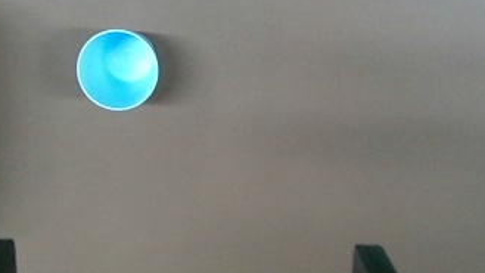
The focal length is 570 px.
Question: Turning the photo upside down by flipping it top to bottom, on which side would the pale blue cup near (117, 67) appear, right or left?
Answer: left

Question: Would the test x < width / 2 evaluate to true for the pale blue cup?
Answer: yes

